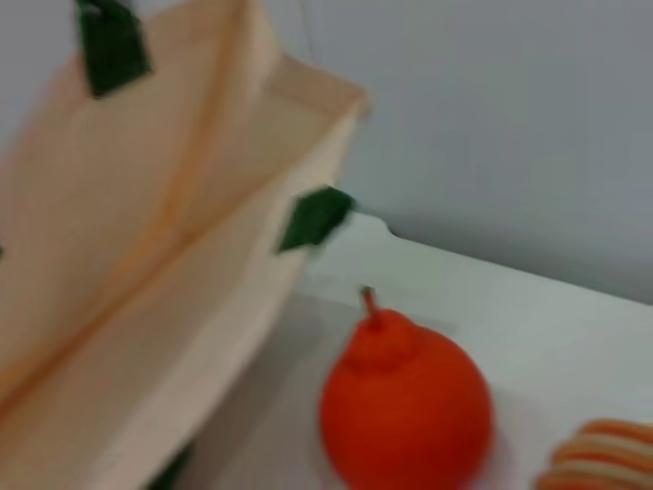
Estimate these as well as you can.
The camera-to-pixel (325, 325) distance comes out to 17.8 in.
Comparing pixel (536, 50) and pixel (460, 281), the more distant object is pixel (460, 281).
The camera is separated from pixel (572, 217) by 17.4 in.
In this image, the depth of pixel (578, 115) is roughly 15.7 in.
